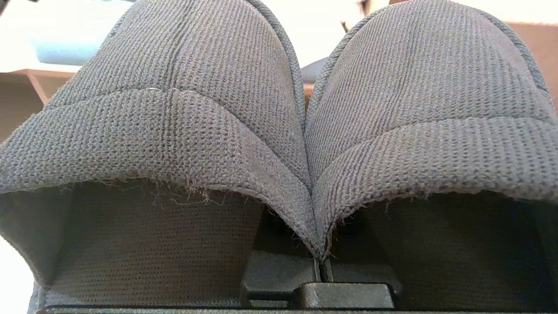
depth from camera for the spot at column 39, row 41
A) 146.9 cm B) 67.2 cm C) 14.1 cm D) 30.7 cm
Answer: B
